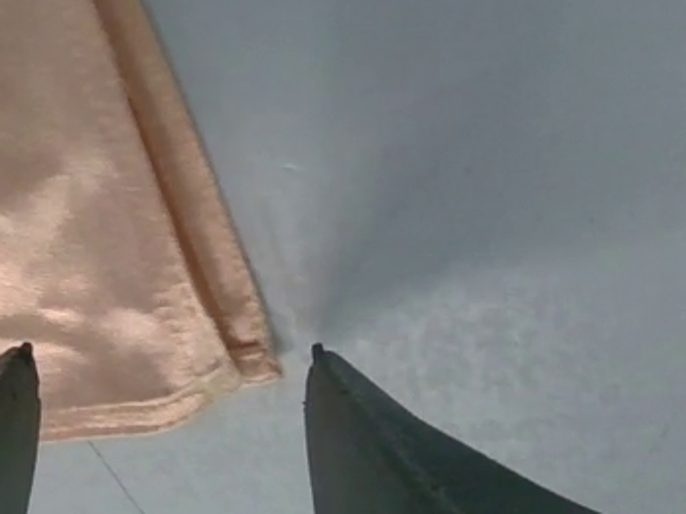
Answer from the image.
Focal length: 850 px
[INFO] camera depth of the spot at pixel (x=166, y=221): 14.3 cm
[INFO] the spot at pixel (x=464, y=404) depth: 16.1 cm
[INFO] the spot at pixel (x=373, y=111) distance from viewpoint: 13.1 cm
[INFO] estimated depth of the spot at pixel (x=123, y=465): 17.9 cm
